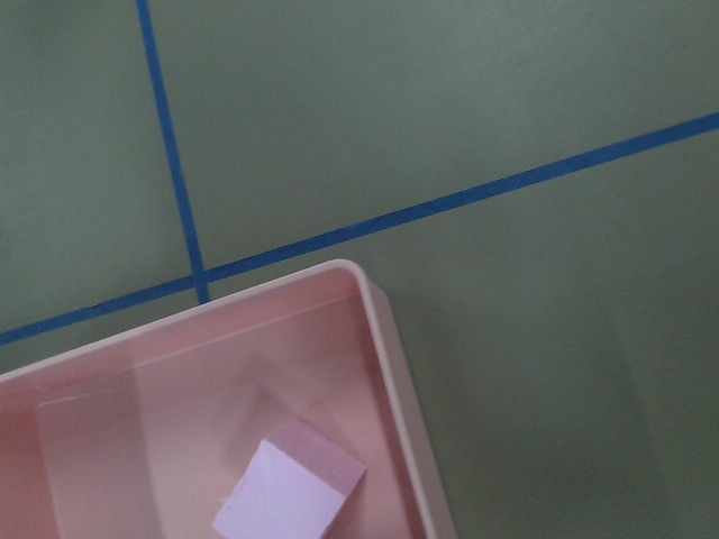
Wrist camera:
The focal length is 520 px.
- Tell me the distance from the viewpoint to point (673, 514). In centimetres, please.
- It's about 32 cm away.
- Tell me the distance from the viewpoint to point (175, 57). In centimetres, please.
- It's about 41 cm away.
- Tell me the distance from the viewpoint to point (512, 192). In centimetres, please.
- It's about 35 cm away.
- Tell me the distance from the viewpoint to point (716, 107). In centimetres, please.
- It's about 32 cm away.
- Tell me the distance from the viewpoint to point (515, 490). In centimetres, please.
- It's about 34 cm away.
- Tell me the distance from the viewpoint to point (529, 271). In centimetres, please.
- It's about 34 cm away.
